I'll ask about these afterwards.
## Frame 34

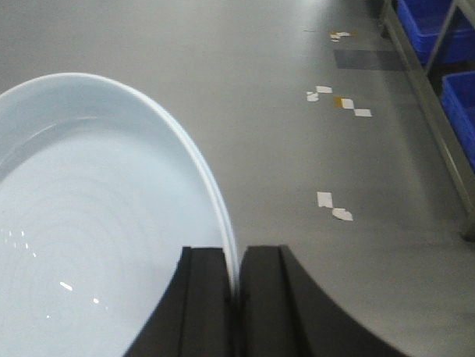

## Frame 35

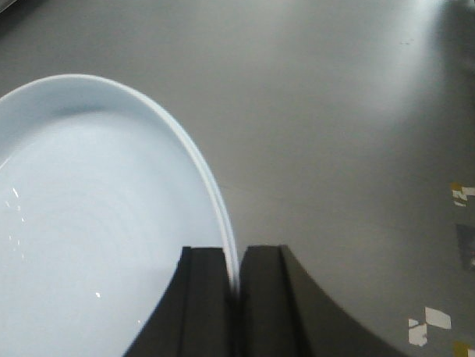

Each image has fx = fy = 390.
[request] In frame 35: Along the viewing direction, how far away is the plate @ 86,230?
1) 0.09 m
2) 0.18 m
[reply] 2
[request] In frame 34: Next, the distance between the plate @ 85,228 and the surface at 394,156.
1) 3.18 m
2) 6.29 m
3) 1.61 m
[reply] 3
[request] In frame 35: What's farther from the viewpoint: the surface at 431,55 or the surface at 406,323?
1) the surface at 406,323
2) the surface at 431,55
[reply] 2
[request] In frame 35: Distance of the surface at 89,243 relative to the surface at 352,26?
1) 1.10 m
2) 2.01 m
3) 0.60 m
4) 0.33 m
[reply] 2
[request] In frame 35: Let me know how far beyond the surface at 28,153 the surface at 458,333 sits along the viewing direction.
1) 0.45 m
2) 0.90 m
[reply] 2
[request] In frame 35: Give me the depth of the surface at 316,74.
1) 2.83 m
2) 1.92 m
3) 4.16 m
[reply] 2
